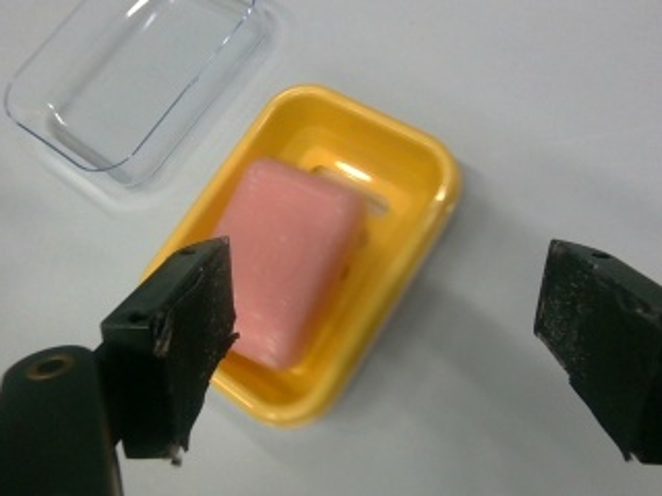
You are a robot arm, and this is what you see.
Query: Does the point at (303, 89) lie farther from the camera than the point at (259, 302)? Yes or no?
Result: Yes
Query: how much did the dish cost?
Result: can't tell from the photo
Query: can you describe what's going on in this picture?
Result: a pink bar that looks like soap is sitting in a yellow dish on a pale, plain surface. a clear plastic container is partly in view at the top left. two black gripper fingers reach in from the left and right sides.
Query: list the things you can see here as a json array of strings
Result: ["pink soap bar", "yellow dish", "clear plastic container", "black gripper fingers"]
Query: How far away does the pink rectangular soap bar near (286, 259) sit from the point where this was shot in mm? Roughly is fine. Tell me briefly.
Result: Around 172 mm.
